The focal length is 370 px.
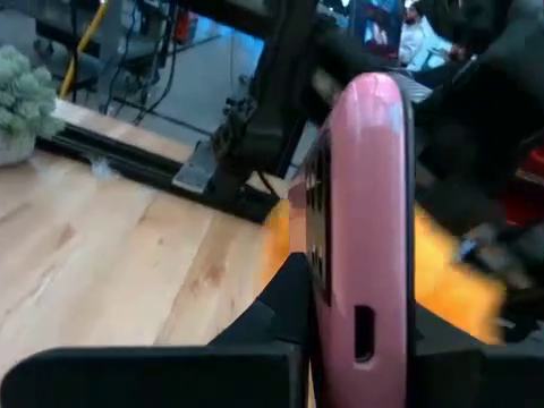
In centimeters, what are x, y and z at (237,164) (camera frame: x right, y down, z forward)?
(-5.1, -5.9, 55.7)

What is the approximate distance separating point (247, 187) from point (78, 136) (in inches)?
11.02

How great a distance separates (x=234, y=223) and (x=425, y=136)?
0.401 metres

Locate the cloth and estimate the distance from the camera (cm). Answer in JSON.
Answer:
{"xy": [442, 272], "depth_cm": 12.7}

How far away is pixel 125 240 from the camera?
466 mm

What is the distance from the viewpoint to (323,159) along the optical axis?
0.069m

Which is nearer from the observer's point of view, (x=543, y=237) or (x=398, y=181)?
(x=398, y=181)

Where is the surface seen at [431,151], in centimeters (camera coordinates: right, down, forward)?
(8.8, -2.9, 19.8)

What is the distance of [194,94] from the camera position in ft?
10.084

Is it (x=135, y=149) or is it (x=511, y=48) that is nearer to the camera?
(x=511, y=48)

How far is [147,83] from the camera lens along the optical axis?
2.799m

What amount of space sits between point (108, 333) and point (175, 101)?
2.684m

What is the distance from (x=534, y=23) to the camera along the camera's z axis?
158mm

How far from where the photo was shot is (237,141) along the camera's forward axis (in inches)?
20.28

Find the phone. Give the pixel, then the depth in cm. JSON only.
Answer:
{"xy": [363, 194], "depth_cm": 5.9}

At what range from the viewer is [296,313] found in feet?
0.224

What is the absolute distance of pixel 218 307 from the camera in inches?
16.69

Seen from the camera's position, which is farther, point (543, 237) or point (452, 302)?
point (543, 237)

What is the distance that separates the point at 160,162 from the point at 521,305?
0.660 m
